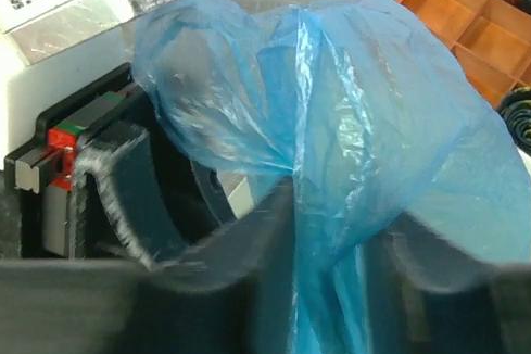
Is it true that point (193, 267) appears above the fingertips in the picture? nope
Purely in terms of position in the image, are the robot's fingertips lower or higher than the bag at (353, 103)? lower
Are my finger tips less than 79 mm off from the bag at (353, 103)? yep
